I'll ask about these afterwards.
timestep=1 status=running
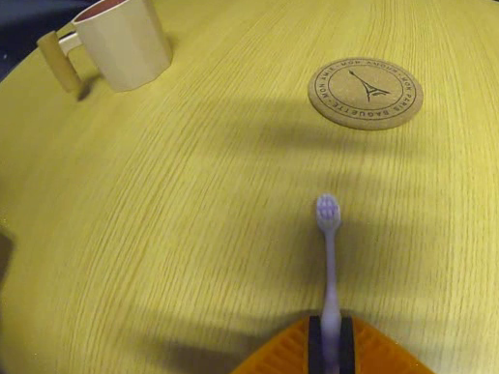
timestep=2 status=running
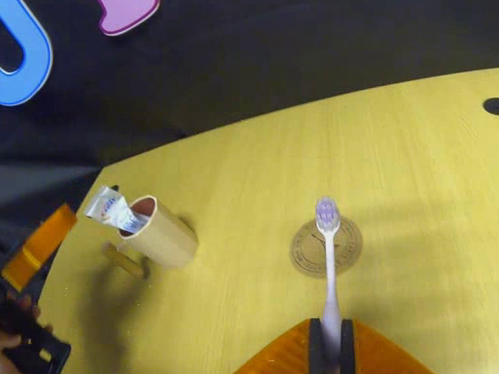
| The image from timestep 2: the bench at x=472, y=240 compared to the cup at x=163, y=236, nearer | bench |
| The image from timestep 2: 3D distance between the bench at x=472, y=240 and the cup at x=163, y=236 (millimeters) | 378 |
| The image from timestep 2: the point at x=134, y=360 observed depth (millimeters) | 366 |
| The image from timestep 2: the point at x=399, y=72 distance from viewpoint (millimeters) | 482 |
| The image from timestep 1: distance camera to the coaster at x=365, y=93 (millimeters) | 223 |
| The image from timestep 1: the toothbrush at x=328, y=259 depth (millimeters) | 154 |
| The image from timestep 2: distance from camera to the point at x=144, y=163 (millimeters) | 760 |
